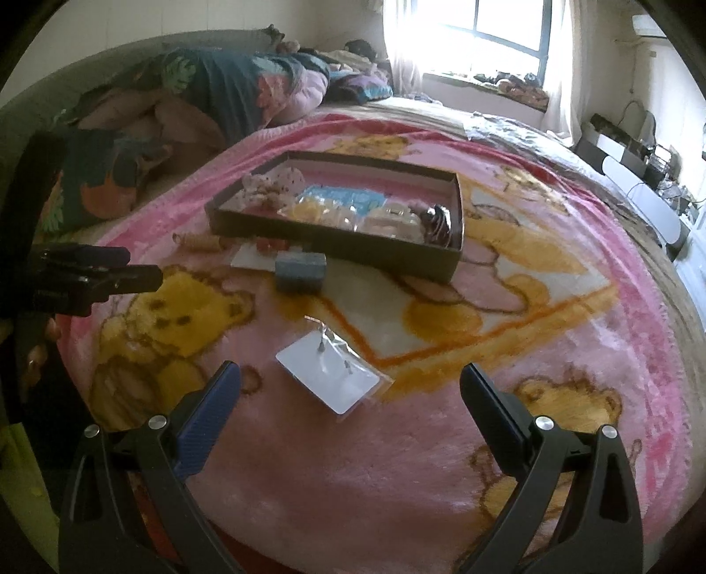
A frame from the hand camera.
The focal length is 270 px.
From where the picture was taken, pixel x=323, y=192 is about 38.1 centimetres away.
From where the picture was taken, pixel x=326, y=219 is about 29.2 centimetres away.
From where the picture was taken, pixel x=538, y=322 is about 22.5 centimetres away.
